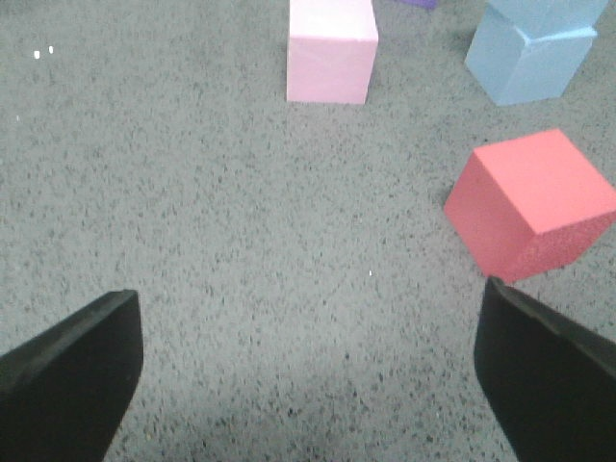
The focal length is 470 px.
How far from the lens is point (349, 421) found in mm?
234

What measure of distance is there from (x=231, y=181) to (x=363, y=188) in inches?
3.54

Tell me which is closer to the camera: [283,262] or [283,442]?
[283,442]

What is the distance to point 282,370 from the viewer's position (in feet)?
0.81

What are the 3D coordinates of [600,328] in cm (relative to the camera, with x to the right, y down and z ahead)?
(16.7, 6.8, 27.2)

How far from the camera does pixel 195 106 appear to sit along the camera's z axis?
36.0 cm

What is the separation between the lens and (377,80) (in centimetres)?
39.4

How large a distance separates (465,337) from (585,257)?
0.340 feet

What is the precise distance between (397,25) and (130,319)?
0.42 meters

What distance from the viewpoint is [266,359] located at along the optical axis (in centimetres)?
25.0

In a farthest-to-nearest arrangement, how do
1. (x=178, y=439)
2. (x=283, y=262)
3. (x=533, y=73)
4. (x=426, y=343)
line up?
1. (x=533, y=73)
2. (x=283, y=262)
3. (x=426, y=343)
4. (x=178, y=439)

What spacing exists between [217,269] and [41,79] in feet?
0.73

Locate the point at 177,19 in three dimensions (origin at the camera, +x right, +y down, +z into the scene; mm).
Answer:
(-117, -170, 425)

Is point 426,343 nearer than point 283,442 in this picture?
No

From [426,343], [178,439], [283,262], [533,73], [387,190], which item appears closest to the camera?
[178,439]

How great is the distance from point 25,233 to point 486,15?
0.36 meters

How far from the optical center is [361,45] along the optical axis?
330 millimetres

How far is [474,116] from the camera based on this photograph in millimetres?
375

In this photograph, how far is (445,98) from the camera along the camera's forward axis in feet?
1.26

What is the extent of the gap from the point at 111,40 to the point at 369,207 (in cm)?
26.5

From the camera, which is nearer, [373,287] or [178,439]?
[178,439]

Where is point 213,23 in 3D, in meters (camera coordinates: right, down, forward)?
(-0.086, -0.167, 0.425)

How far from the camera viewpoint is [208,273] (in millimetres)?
277
